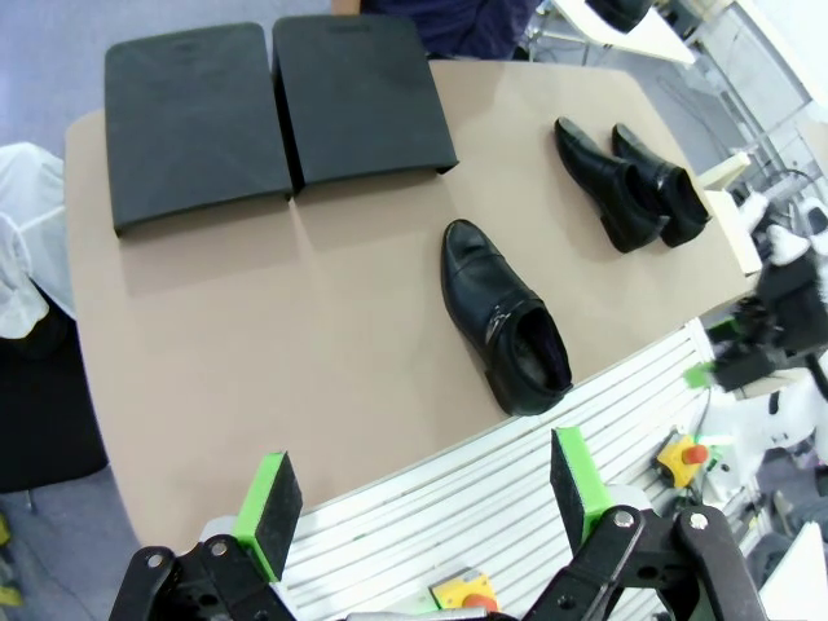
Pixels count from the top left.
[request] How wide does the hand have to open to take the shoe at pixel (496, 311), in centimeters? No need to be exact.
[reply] 10 cm
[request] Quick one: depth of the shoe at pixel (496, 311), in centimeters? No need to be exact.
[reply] 54 cm
